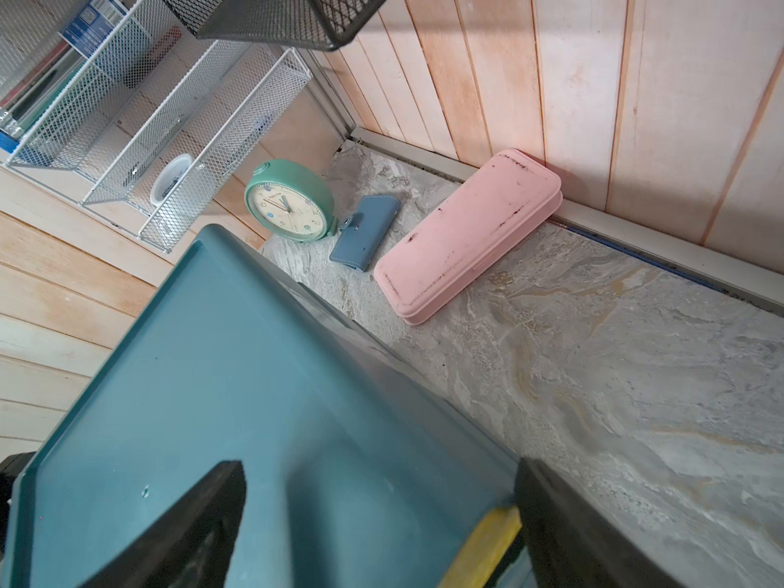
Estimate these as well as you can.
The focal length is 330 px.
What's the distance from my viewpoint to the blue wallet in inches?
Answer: Roughly 18.3 in
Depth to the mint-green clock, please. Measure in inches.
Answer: Roughly 18.7 in
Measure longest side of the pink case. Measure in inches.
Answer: Roughly 8.2 in
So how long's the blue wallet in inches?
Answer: Roughly 4.3 in
